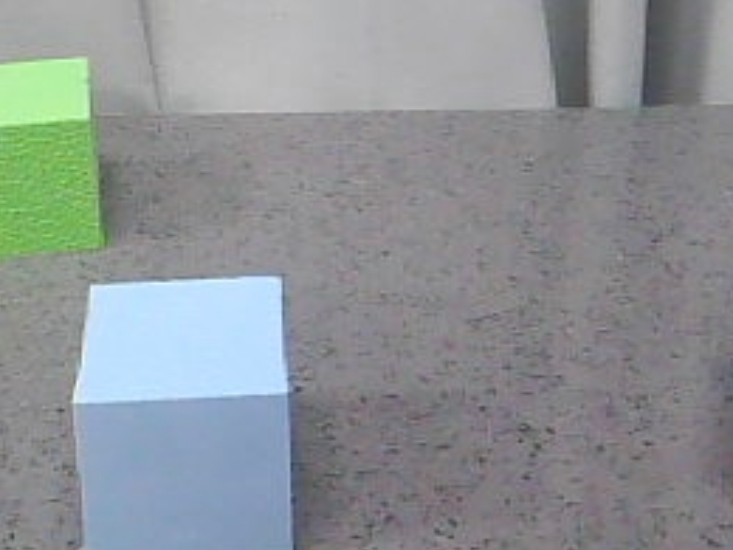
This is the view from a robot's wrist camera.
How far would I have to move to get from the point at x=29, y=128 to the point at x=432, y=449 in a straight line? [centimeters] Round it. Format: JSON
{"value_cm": 20}
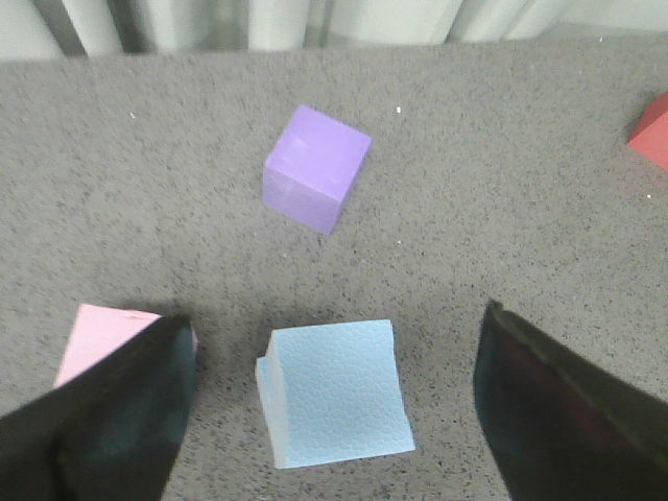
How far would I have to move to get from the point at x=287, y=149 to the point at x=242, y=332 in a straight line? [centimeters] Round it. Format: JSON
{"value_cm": 13}
